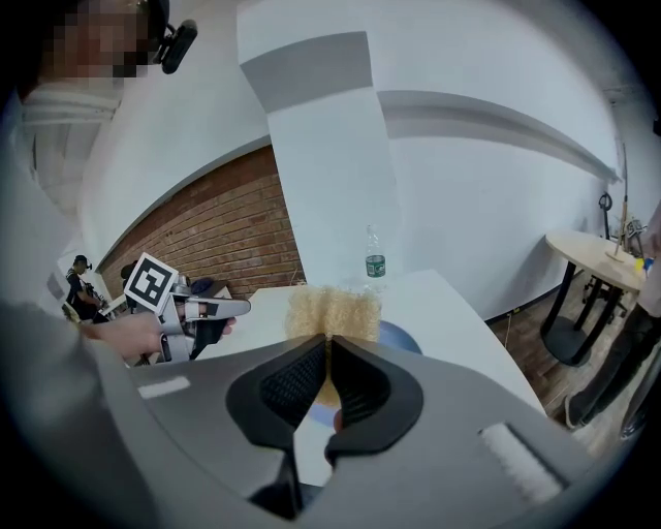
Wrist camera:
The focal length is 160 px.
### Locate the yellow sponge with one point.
(332, 313)

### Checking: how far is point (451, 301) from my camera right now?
37.9 cm

